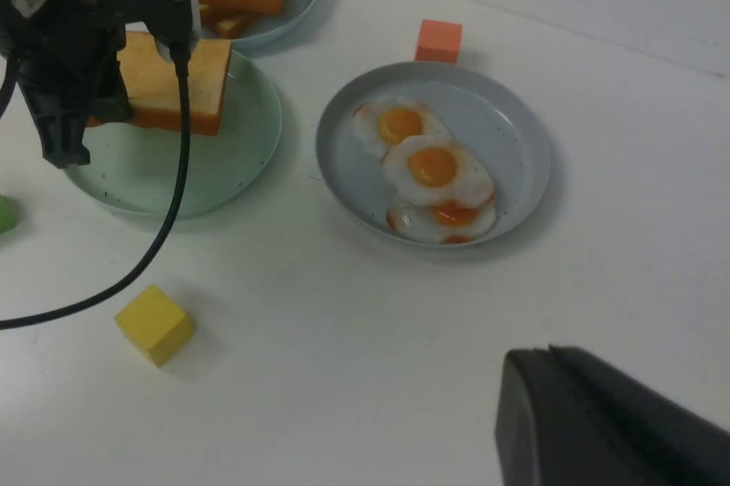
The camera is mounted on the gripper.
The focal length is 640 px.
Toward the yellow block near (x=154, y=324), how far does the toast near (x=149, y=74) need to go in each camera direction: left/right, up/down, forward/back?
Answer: 20mm right; 185mm down; 74mm back.
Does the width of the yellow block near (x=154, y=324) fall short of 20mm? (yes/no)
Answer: No.
